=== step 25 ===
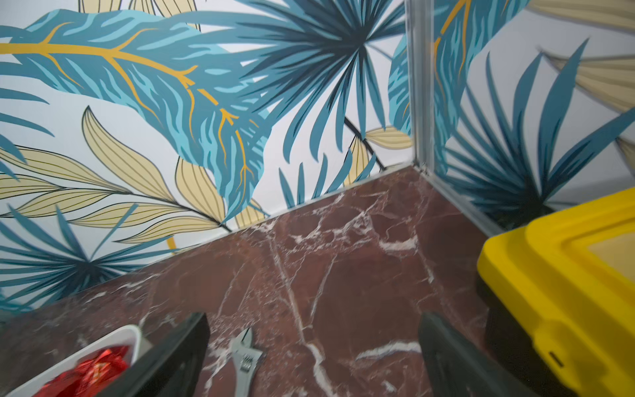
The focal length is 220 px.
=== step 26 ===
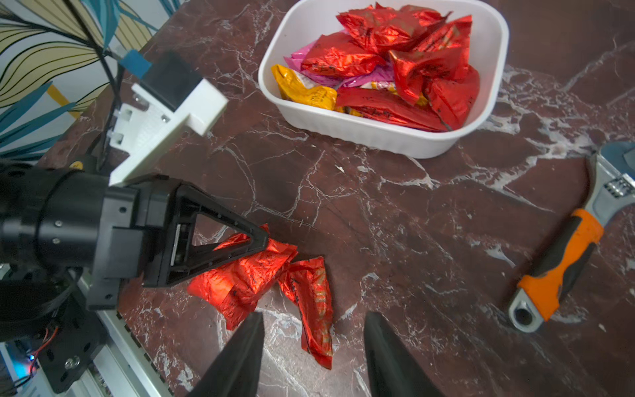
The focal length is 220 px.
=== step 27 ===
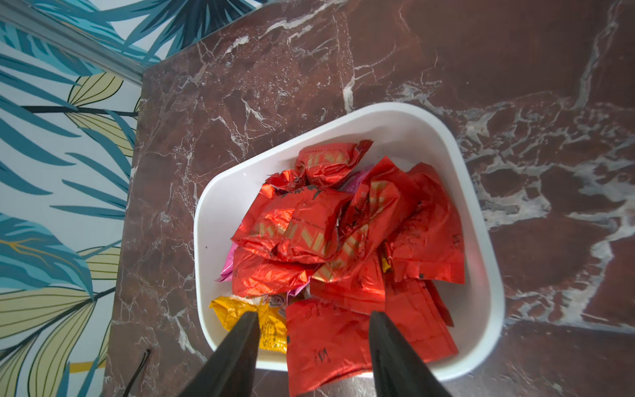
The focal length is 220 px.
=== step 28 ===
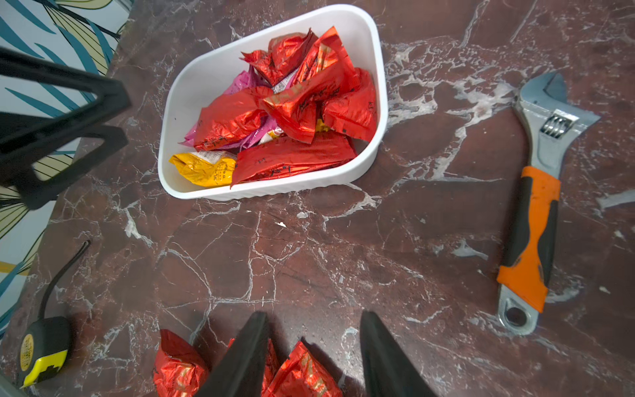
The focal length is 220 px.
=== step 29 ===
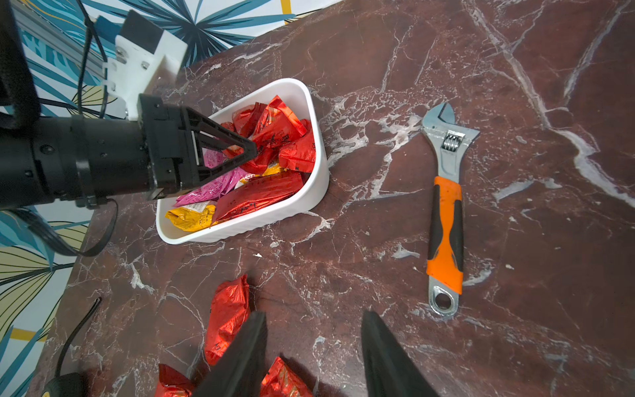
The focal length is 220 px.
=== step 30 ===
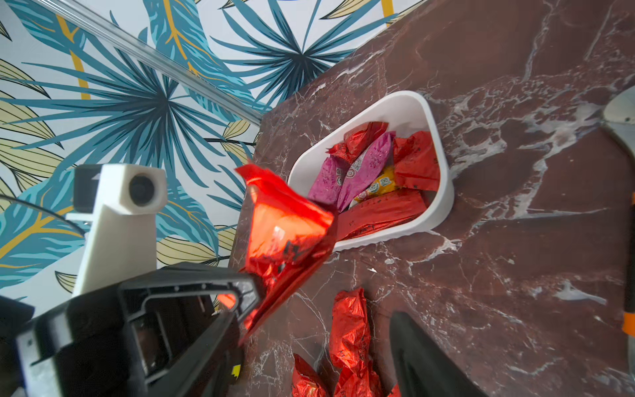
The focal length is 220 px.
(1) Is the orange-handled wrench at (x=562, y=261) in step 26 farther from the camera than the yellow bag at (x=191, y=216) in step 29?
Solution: no
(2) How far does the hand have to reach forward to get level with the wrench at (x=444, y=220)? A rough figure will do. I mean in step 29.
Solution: 5 in
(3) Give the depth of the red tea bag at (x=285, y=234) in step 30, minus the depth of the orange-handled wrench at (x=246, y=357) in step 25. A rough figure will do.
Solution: -8 in
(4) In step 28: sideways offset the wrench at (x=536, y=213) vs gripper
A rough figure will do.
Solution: right 7 in
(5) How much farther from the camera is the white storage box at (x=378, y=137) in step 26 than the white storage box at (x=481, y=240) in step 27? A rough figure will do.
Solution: 5 in
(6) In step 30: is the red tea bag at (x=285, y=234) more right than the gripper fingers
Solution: no
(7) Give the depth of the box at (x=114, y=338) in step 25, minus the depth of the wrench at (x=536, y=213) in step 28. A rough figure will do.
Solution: 7 in
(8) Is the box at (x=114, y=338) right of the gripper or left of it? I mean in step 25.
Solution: left
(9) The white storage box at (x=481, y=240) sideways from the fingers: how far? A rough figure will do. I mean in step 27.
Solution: right 4 in
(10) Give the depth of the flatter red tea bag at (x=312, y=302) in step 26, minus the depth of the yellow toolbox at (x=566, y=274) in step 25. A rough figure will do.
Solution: 3 in
